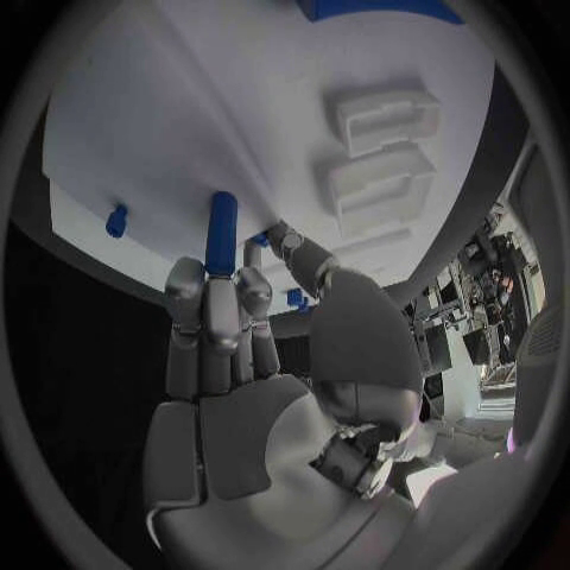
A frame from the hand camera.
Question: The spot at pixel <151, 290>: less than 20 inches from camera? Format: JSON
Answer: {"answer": true}

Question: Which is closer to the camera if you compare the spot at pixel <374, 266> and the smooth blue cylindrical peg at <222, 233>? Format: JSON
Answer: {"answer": "smooth blue cylindrical peg at <222, 233>"}

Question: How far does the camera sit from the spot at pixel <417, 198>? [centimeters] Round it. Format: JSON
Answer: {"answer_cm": 9}

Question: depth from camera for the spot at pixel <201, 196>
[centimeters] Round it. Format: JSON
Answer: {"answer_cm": 9}

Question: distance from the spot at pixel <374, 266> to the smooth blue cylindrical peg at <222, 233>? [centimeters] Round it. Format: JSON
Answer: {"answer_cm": 19}

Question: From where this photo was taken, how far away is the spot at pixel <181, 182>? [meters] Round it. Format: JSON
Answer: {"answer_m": 0.08}

